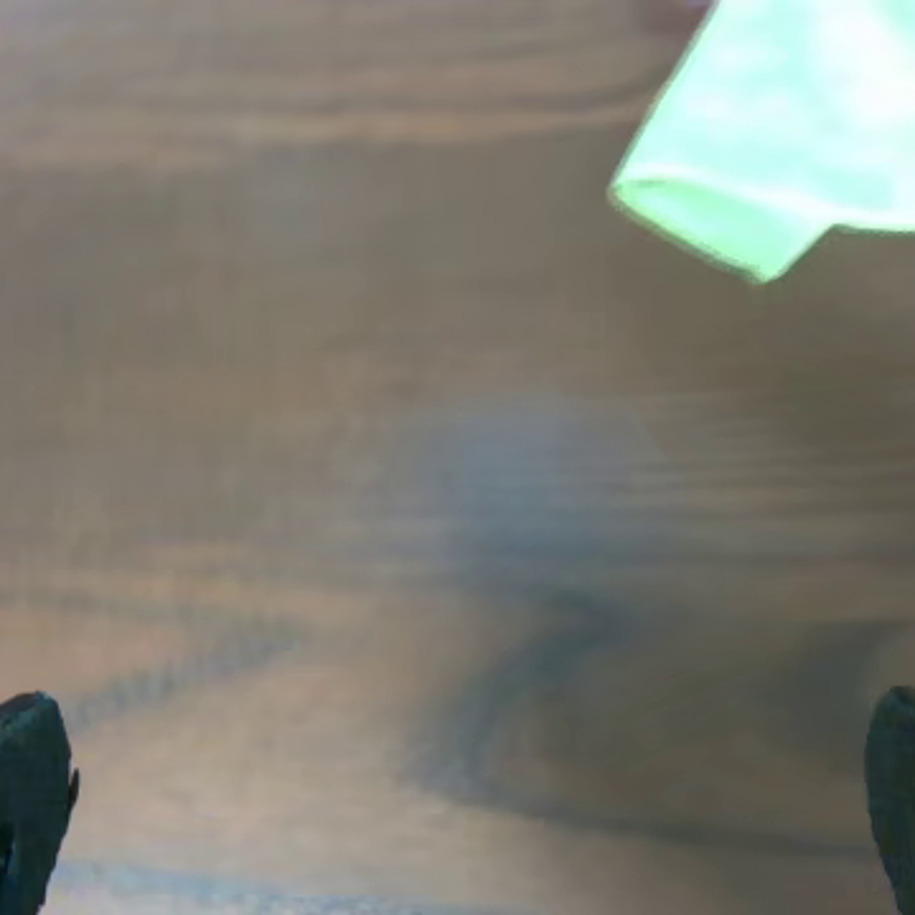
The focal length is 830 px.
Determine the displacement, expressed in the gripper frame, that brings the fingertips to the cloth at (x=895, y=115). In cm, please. 14.8 centimeters to the right, 6.0 centimeters up, 22.9 centimeters forward
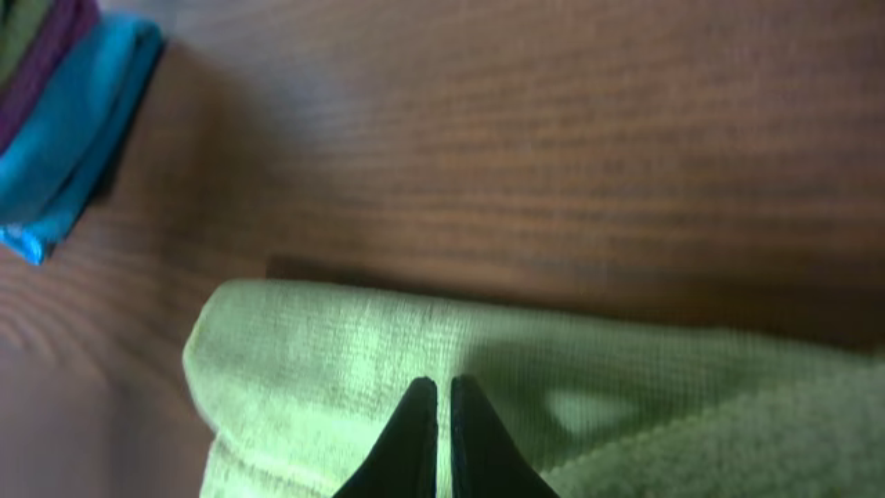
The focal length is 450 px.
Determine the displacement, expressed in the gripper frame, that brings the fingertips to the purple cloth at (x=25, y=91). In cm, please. 22.7 centimeters to the left, 4.7 centimeters up, 18.3 centimeters forward
